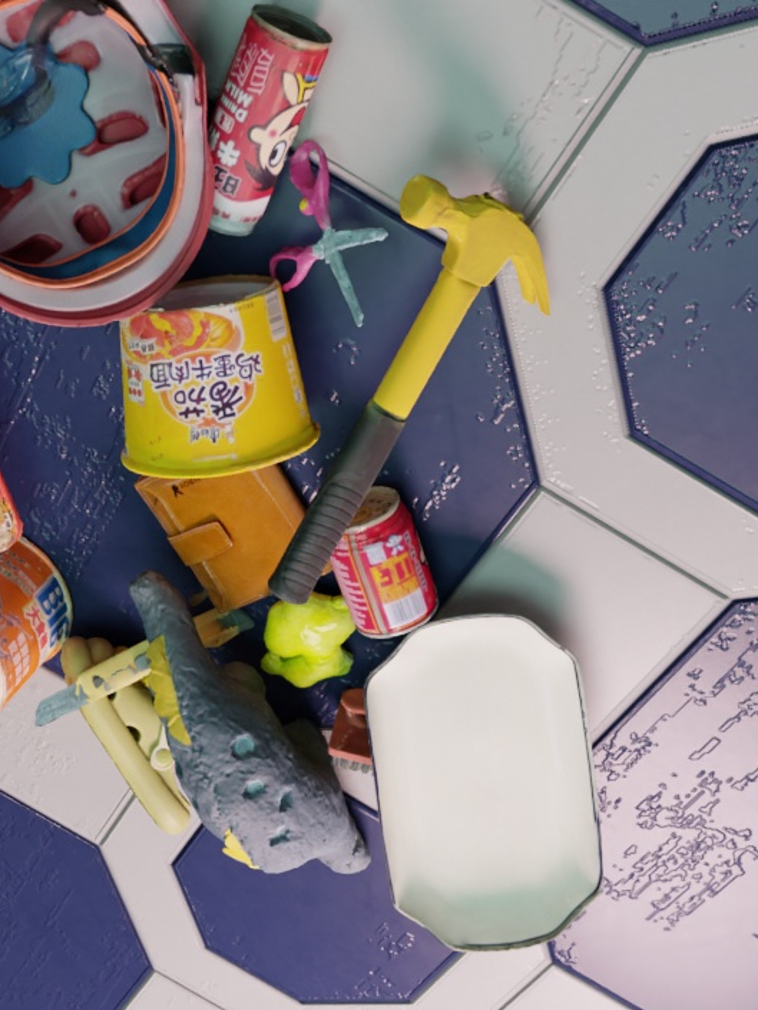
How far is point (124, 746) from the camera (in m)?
1.058
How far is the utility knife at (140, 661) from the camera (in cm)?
104.0
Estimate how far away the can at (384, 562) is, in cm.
95.8
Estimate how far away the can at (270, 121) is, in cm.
82.8
